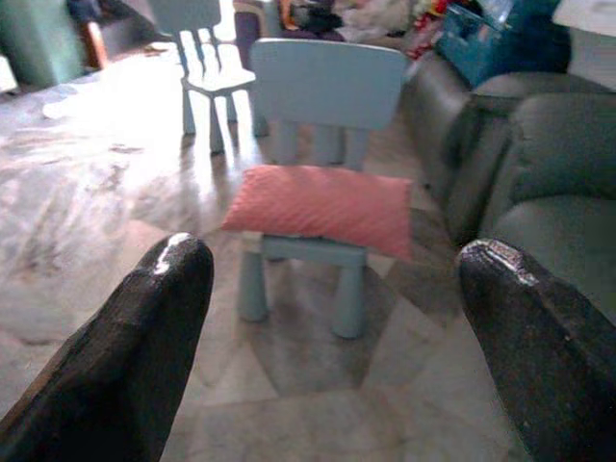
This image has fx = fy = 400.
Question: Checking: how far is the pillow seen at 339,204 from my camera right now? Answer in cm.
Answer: 85.4 cm

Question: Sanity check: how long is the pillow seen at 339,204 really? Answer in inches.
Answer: 15.1 in

